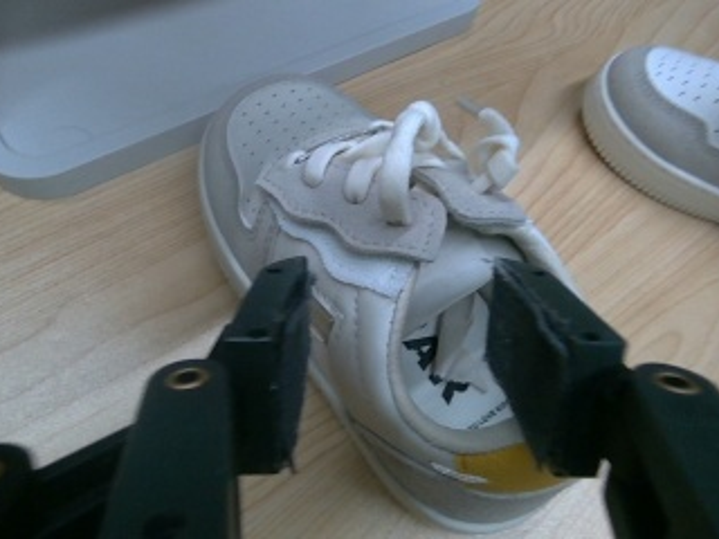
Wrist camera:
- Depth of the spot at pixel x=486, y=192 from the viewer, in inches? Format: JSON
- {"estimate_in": 4.6}
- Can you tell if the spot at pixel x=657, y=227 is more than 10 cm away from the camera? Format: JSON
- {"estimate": true}
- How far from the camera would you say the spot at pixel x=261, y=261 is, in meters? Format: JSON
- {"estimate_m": 0.139}
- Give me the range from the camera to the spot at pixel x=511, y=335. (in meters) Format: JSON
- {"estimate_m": 0.089}
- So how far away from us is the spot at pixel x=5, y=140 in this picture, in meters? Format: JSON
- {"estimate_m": 0.168}
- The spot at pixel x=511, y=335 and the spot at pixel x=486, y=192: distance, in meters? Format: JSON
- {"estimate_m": 0.042}
